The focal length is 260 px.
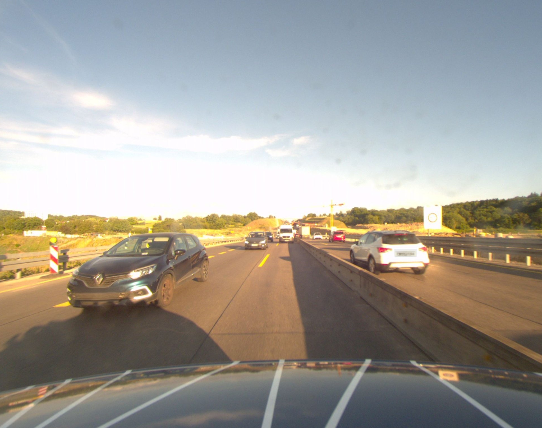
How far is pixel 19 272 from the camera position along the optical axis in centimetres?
925

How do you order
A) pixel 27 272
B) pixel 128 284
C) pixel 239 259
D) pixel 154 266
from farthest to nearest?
pixel 239 259 → pixel 27 272 → pixel 154 266 → pixel 128 284

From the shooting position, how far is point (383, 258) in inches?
288

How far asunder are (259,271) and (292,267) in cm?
212

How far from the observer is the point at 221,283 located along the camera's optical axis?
27.4 ft

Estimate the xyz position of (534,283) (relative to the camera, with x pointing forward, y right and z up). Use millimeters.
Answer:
(7296, 8032, -2123)

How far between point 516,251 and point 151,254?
1404cm

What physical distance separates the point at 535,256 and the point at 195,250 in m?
12.7

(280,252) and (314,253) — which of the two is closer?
(314,253)

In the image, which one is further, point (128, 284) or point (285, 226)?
point (285, 226)

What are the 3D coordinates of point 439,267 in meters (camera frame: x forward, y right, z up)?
(6.31, 4.34, -1.38)

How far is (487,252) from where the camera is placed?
11.8 metres

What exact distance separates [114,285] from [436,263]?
7.14 meters

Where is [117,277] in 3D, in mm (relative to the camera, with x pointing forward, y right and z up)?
(4771, -2829, -1179)

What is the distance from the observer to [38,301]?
263 inches

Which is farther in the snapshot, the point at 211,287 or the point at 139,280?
the point at 211,287

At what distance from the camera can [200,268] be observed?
754cm

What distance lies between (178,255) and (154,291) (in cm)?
174

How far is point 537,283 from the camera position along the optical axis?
7.39 meters

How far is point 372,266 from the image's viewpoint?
826cm

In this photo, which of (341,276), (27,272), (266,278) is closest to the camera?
(341,276)

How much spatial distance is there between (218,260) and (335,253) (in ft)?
28.6

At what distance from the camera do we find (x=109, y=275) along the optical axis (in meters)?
4.90
